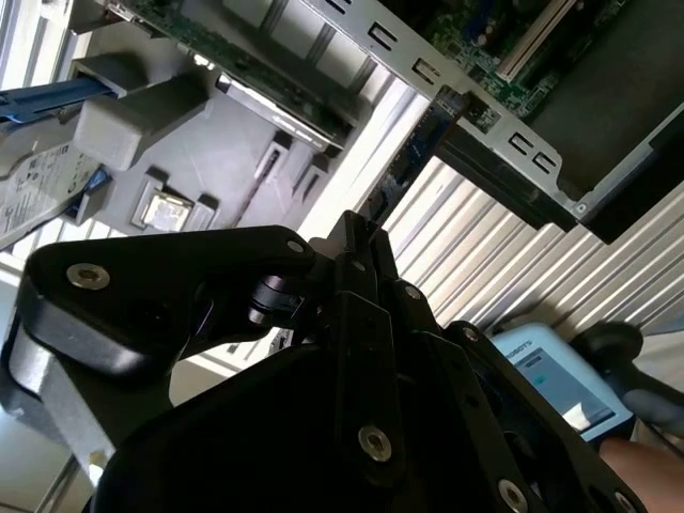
### Is the distance from the camera to pixel (477,91) greater than the distance to pixel (502,192)? Write 1 for yes and 0 for no.
0

### Distance of pixel (317,122) from the lens (mm)?
278 millimeters.

### Could you check if pixel (371,124) is closer to the camera than 470 millimeters? Write 1 for yes and 0 for no.
1

### Estimate the camera's range to pixel (252,81). (Unit: mm)
263 millimeters.

### what's the real distance pixel (217,205) to pixel (371,124)
(Unit: mm)
151 millimeters.

